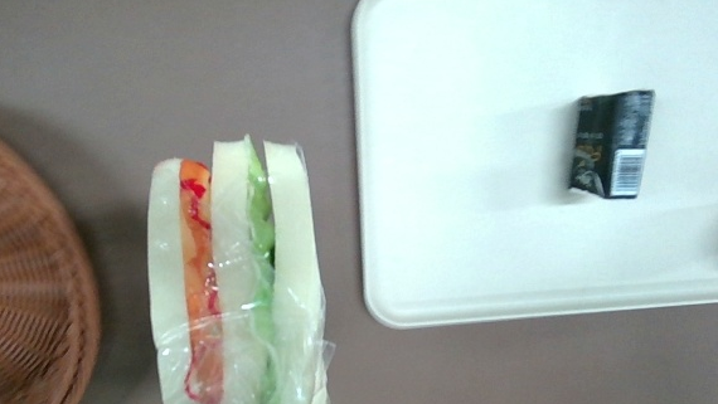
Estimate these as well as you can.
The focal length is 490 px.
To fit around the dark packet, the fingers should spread 5cm.
